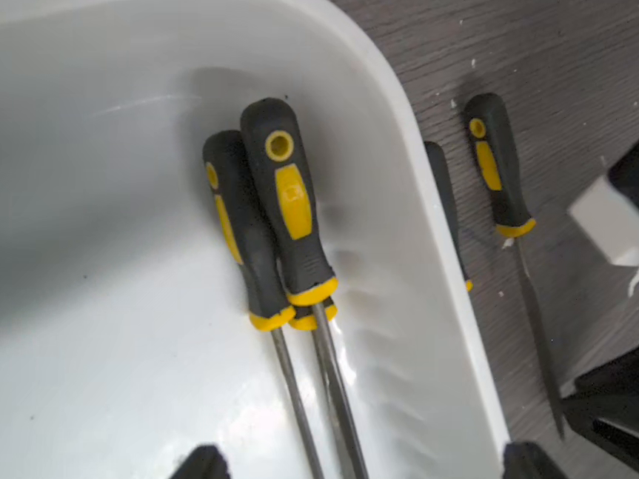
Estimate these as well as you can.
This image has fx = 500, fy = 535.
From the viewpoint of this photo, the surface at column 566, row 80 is 0.24 metres away.
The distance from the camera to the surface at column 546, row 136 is 0.24 metres.
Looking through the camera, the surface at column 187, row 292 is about 0.16 metres away.
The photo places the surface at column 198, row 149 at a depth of 0.16 metres.
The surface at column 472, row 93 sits 0.21 metres from the camera.
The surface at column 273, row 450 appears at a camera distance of 0.18 metres.
